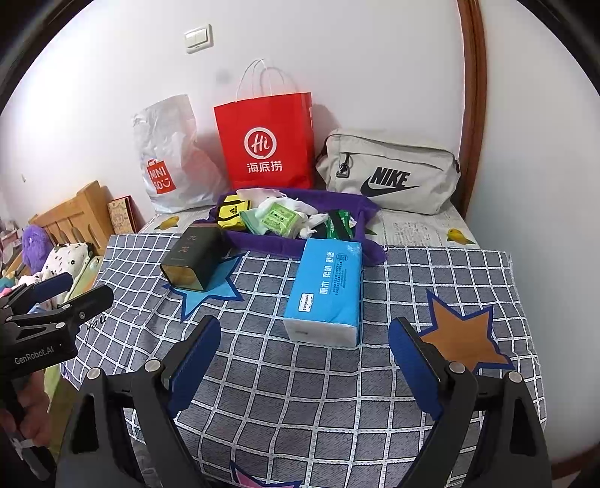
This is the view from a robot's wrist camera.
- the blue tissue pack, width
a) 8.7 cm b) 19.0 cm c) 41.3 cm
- a) 8.7 cm
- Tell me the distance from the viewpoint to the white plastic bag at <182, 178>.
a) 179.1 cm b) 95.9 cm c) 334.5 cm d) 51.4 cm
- d) 51.4 cm
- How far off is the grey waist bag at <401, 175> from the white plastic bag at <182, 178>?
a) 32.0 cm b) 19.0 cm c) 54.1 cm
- c) 54.1 cm
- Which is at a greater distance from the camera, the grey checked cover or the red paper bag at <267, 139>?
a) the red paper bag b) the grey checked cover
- a) the red paper bag
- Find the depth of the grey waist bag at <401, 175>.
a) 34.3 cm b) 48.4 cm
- b) 48.4 cm
